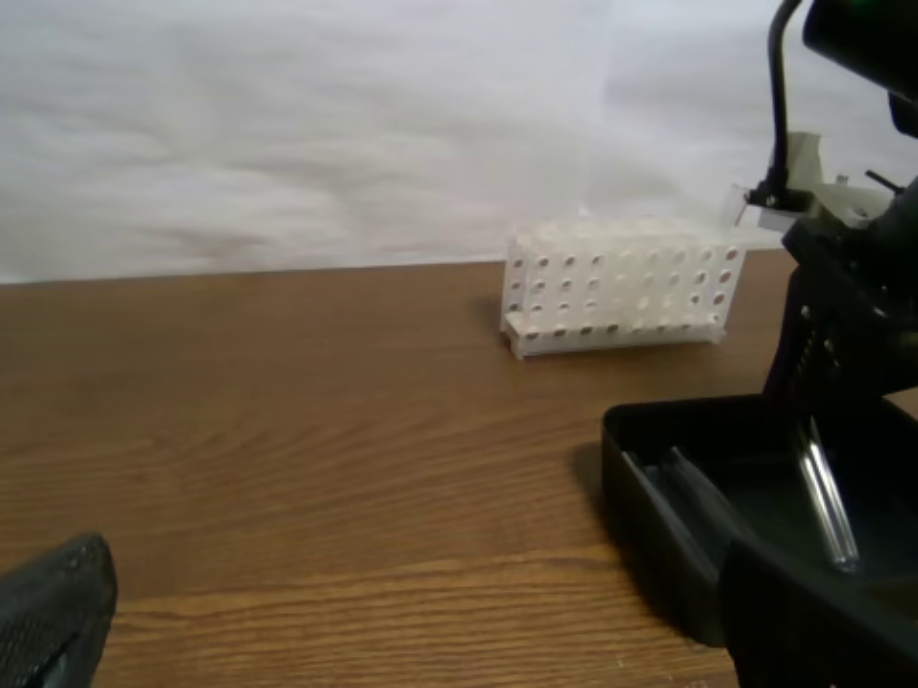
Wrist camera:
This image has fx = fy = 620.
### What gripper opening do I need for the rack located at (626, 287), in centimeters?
10.3 cm

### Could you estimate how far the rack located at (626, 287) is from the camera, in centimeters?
47.7 cm

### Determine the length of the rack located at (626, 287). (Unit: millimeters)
191 mm

